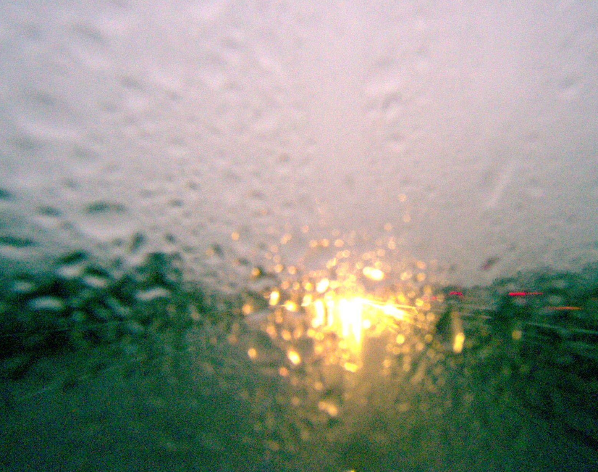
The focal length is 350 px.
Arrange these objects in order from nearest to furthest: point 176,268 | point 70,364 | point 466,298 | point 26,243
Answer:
point 70,364, point 26,243, point 176,268, point 466,298

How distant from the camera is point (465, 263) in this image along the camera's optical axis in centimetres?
5351

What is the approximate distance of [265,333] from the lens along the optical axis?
16.0 m

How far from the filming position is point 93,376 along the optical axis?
8.34 m

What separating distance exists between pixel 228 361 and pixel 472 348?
6608 mm

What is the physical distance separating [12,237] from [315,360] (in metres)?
12.6

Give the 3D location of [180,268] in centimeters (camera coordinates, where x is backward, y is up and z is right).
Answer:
(-2244, -211, -712)

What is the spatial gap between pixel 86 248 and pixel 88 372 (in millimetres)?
35342

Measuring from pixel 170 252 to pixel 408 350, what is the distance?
1751 cm

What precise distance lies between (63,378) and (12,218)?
8713mm

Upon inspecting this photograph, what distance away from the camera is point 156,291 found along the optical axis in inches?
884

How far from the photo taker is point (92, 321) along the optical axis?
58.6 feet

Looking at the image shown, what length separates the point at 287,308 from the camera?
48.9m

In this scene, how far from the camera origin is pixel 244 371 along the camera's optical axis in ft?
25.8

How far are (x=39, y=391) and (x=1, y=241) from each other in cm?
998

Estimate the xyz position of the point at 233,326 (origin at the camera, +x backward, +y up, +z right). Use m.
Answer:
(-20.87, -5.47, -3.83)

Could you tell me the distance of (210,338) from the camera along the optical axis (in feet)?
49.6

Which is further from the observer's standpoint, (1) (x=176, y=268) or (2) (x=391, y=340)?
(1) (x=176, y=268)

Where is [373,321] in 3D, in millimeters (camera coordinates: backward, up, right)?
(-54037, -13684, 12110)

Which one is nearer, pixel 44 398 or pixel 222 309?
pixel 44 398

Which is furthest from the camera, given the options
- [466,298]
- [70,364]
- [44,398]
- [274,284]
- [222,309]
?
[274,284]

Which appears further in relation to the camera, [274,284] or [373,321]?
[274,284]

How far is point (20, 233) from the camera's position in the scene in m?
14.6
